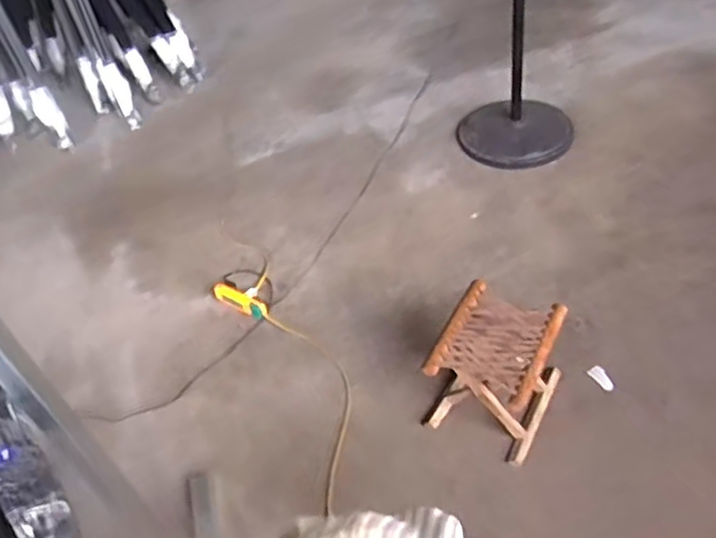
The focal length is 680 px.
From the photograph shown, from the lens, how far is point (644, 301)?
1.940m

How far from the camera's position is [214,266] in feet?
7.487

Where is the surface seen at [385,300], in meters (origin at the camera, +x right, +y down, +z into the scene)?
(0.083, 0.096, 2.081)

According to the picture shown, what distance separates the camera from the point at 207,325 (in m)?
2.084

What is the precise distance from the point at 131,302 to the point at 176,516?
79.5 cm

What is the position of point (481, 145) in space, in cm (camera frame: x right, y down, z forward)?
(48.5, -48.5, 266.6)

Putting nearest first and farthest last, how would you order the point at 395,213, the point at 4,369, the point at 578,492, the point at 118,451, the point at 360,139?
the point at 4,369 < the point at 578,492 < the point at 118,451 < the point at 395,213 < the point at 360,139

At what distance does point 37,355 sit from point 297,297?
0.824 m

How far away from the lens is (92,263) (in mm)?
2677

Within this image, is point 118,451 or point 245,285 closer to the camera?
point 118,451

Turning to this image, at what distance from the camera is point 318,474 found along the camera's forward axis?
64.58 inches

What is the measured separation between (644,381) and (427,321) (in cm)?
66.1

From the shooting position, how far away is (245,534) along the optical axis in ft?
5.158

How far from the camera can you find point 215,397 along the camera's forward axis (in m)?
1.940

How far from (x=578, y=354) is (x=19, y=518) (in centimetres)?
148.5

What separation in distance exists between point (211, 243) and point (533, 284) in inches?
42.26

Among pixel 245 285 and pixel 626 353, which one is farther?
pixel 245 285

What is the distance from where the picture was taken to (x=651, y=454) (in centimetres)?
154.7

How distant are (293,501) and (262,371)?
0.413 m

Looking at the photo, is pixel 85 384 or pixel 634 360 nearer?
pixel 634 360

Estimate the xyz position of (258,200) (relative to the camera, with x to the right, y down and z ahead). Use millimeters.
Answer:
(-395, -273, 2705)

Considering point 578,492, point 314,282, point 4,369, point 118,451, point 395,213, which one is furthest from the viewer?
point 395,213

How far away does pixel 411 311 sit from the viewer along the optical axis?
6.801ft
